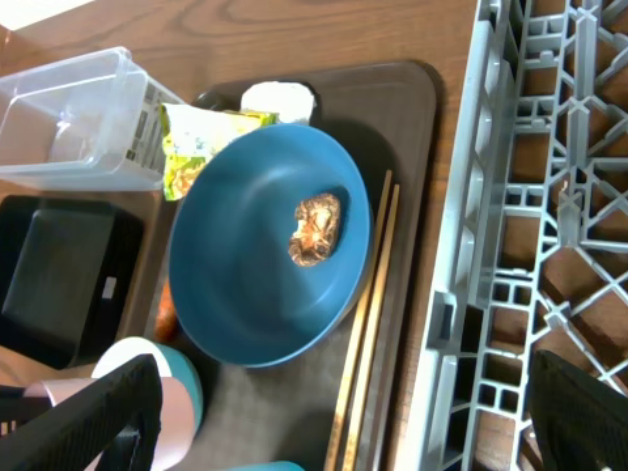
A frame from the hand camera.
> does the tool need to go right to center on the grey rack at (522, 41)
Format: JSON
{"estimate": true}
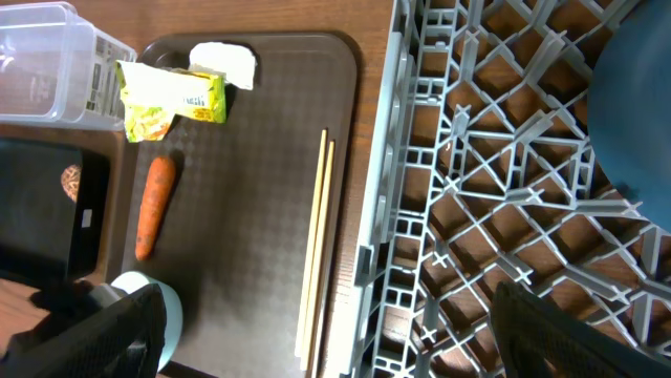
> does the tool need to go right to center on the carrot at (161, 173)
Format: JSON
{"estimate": false}
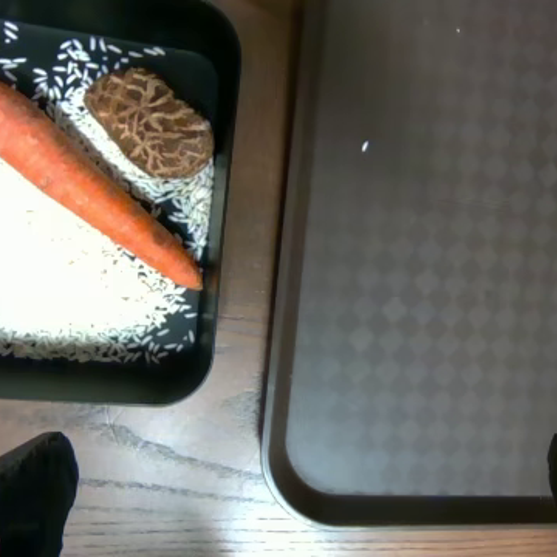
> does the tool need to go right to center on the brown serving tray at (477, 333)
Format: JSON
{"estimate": true}
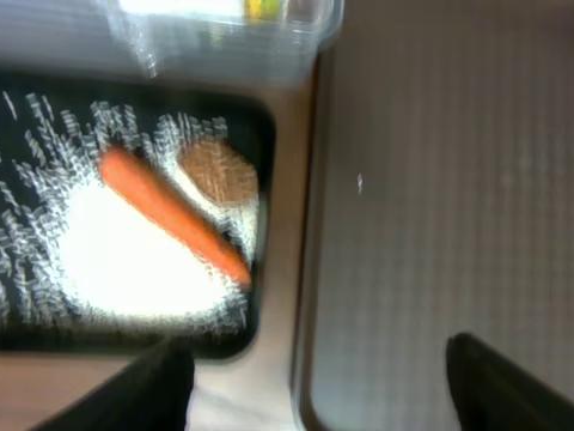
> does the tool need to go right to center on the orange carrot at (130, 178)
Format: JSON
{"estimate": false}
